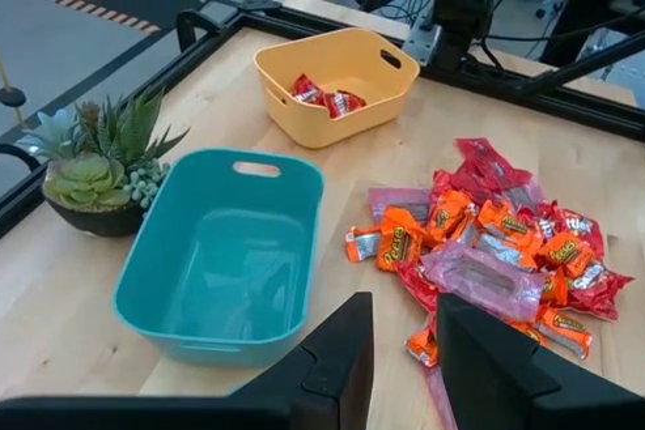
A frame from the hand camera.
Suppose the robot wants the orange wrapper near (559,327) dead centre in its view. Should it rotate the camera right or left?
right
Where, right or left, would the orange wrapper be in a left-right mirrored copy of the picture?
left
